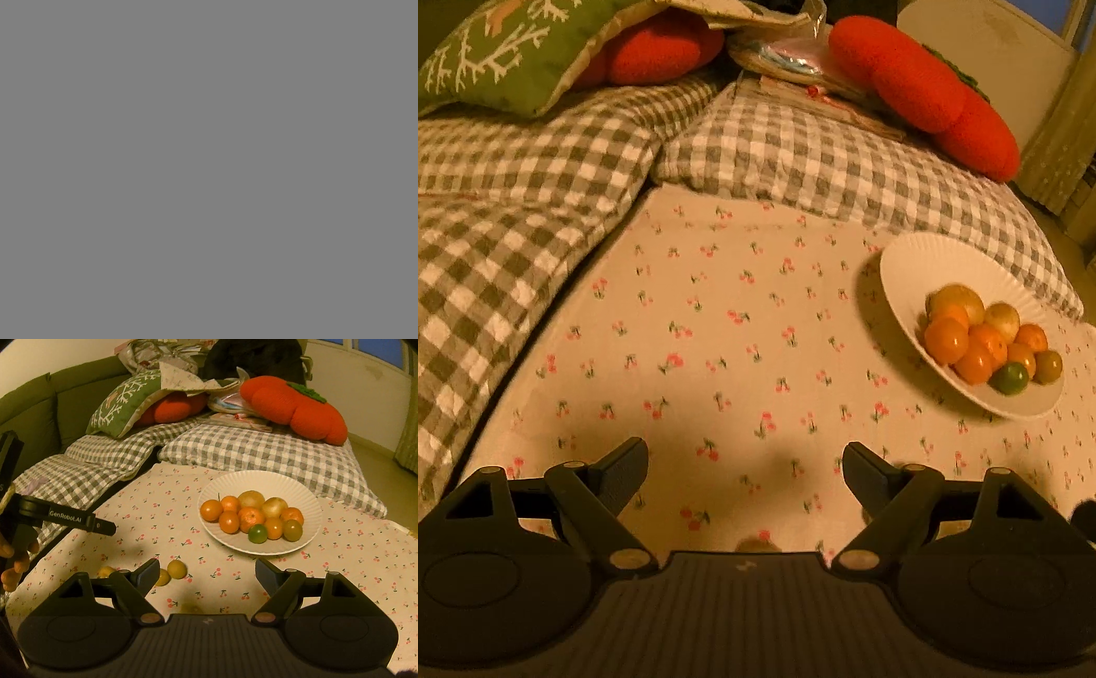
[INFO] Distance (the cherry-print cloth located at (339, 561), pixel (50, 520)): 39.1 centimetres
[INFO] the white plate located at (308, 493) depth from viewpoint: 32.0 centimetres
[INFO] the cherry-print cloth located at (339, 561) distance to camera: 26.1 centimetres
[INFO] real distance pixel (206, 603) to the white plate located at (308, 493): 25.7 centimetres
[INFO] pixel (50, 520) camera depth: 13.7 centimetres
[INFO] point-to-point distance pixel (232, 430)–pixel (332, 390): 188.3 centimetres
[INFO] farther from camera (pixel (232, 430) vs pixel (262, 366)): Pixel (262, 366)
